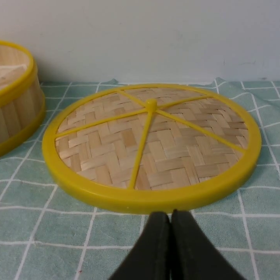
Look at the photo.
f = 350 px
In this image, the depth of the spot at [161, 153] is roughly 34 centimetres.
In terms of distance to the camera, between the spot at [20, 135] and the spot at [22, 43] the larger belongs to the spot at [22, 43].
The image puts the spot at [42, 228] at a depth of 30 centimetres.
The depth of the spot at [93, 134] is 38 centimetres.
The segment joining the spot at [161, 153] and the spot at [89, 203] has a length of 8 centimetres.
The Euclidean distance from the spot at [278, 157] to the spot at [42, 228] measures 24 centimetres.
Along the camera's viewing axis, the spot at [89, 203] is 32 centimetres out.
